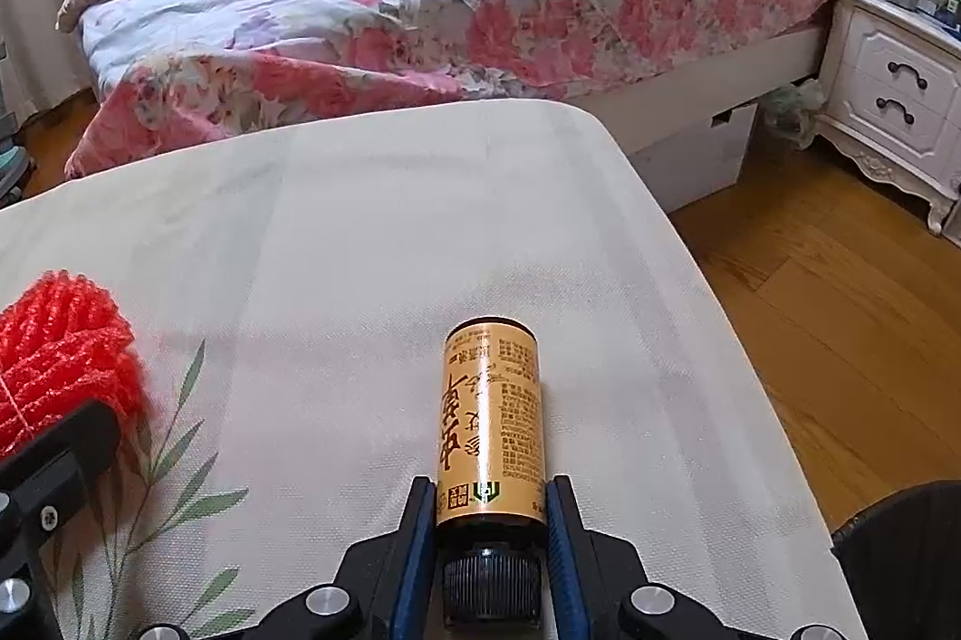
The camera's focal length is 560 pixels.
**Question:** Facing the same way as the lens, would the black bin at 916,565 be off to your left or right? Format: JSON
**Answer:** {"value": "right"}

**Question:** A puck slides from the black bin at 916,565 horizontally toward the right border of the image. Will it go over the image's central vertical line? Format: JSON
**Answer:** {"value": "no"}

